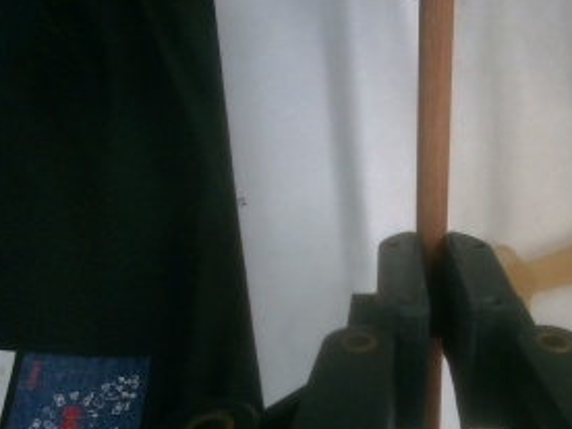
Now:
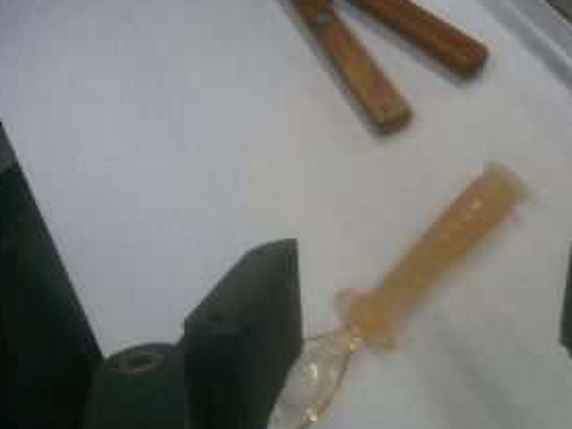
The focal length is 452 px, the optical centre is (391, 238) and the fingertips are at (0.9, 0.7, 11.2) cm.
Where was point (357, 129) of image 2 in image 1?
out of view
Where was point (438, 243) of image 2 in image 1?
out of view
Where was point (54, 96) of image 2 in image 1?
out of view
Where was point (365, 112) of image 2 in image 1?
out of view
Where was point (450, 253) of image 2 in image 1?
out of view
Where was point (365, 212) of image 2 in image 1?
[553, 171]
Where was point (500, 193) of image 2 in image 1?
out of view
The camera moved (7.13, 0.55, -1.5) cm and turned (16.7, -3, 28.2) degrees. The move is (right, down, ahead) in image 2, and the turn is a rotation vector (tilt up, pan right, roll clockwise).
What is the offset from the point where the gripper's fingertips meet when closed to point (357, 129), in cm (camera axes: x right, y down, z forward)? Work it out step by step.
In image 1: out of view, so can't triangulate
Depth by eye ≈ 19.4 cm
Right of the camera = (x - centre x) * depth / focal length = (357 - 391) * 19.4 / 452 = -1.5 cm
Down from the camera = (y - centre y) * depth / focal length = (129 - 238) * 19.4 / 452 = -4.7 cm
From the fingertips = (right, down, depth) - fingertips = (-1.5, -4.7, 19.4) - (0.9, 0.7, 11.2) = (-2.4, -5.4, 8.2) cm
Would the fingertips close on that exact spot? no
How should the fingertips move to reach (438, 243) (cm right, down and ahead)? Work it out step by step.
In image 1: out of view, so can't triangulate
Depth by eye ≈ 16.1 cm
Right of the camera = (x - centre x) * depth / focal length = (438 - 391) * 16.1 / 452 = 1.7 cm
Down from the camera = (y - centre y) * depth / focal length = (243 - 238) * 16.1 / 452 = 0.2 cm
From the fingertips = (right, down, depth) - fingertips = (1.7, 0.2, 16.1) - (0.9, 0.7, 11.2) = (0.8, -0.5, 4.9) cm
Would the fingertips close on that exact spot? no
